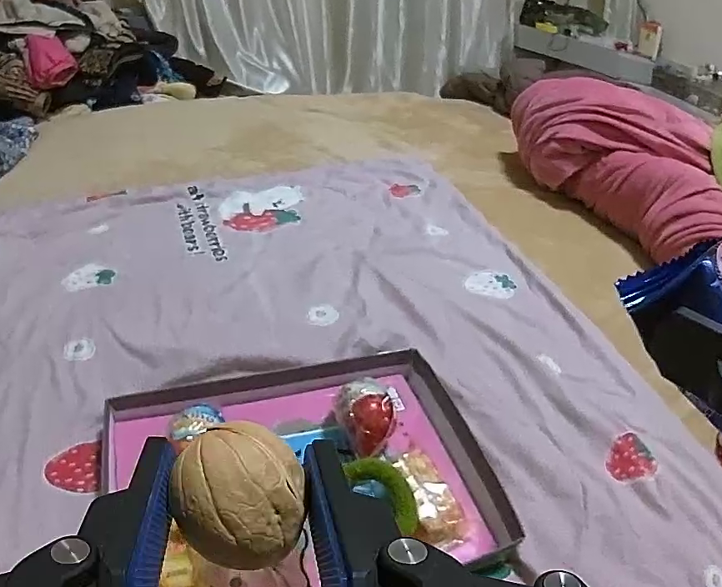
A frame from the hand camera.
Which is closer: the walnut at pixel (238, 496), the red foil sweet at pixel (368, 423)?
The walnut
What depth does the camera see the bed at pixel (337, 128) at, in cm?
Roughly 125.1 centimetres
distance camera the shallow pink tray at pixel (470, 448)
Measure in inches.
Roughly 17.2 inches
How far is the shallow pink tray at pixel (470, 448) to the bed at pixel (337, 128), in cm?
Roughly 99.2 centimetres
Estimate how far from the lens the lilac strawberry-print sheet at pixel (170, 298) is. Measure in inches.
Roughly 23.0 inches
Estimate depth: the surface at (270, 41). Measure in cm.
Roughly 230.2 centimetres
